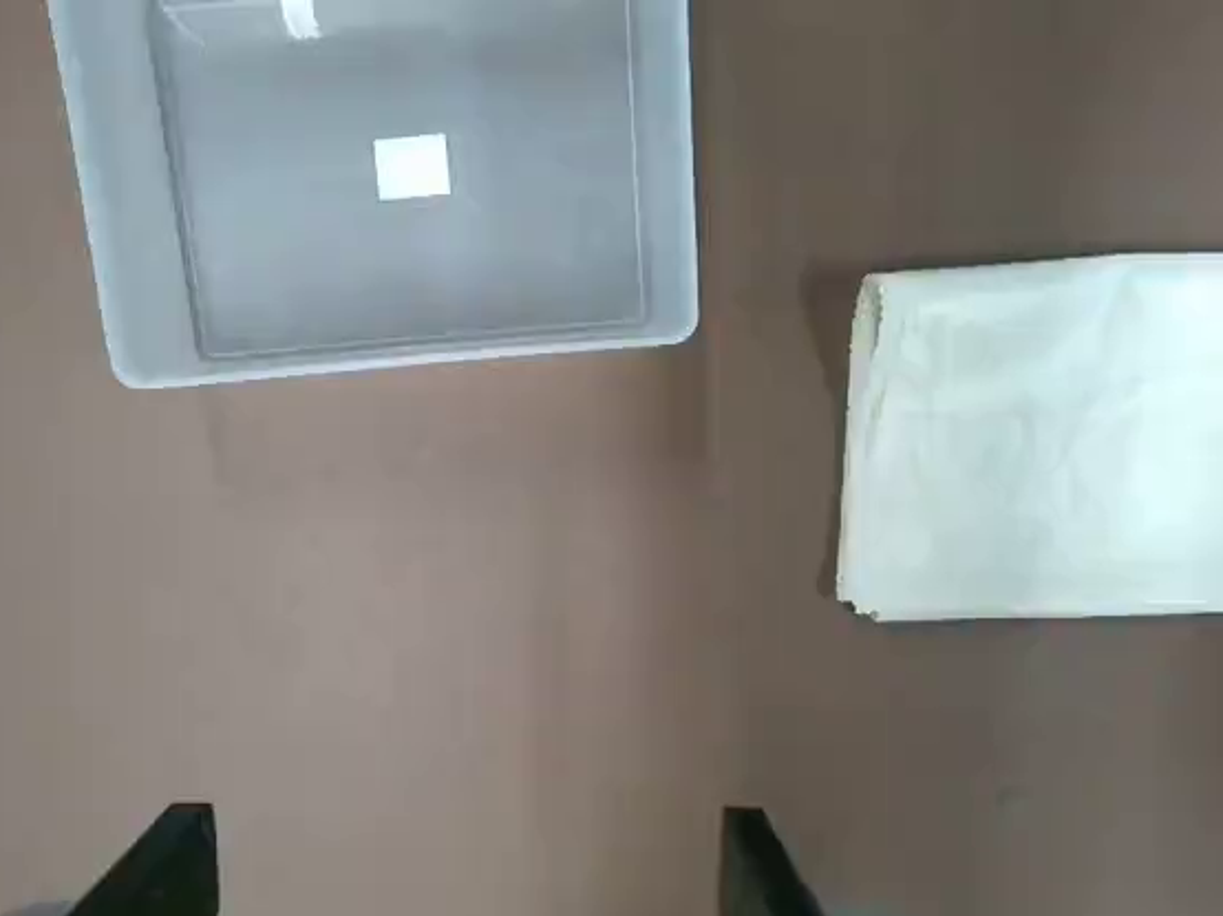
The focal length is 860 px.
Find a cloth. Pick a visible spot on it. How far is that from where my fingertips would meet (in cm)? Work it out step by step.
Where the fingertips would meet: at (475, 819), depth ≈ 15.6 cm
Cloth: at (1034, 418), depth ≈ 55.3 cm
Ahead = object depth - fingertip depth = 55.3 - 15.6 = 39.7 cm
Right of the fingertips ≈ 34.2 cm
Down from the fingertips ≈ -13.1 cm
Total distance = √(ahead² + right² + down²) = √(39.7² + 34.2² + (-13.1)²) = 54.0 cm
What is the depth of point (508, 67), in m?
0.532
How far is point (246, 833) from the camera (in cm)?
63.2
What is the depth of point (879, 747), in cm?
61.5
